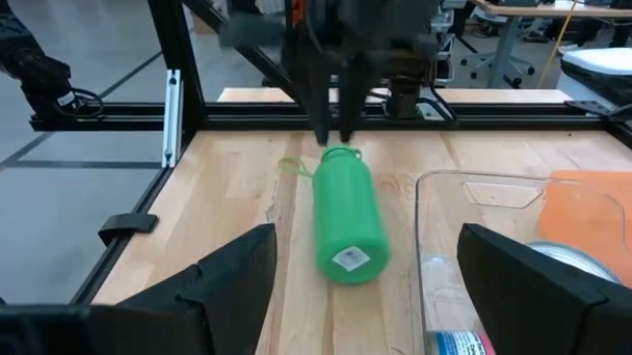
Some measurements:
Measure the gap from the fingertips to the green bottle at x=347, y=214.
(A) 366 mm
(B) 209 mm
(B)
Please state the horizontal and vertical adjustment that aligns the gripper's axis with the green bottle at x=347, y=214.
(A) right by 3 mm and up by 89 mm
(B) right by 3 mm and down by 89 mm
(B)
